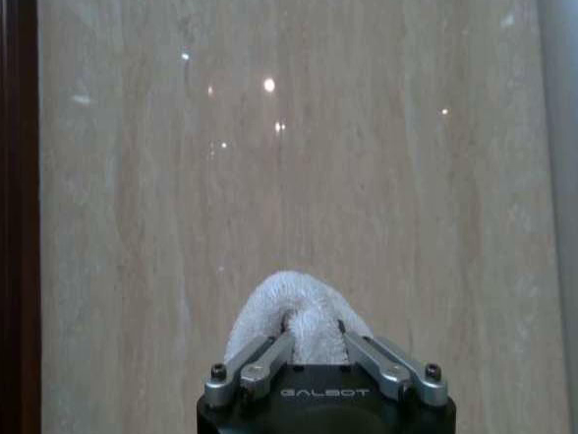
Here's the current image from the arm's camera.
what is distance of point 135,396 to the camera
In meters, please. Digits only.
0.293
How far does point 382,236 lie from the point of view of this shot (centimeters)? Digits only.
29.0
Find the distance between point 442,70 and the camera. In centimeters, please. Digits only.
29.5
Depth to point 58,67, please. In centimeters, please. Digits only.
32.3
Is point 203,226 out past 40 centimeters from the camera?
No
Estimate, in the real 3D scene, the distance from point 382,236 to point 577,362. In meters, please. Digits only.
0.178
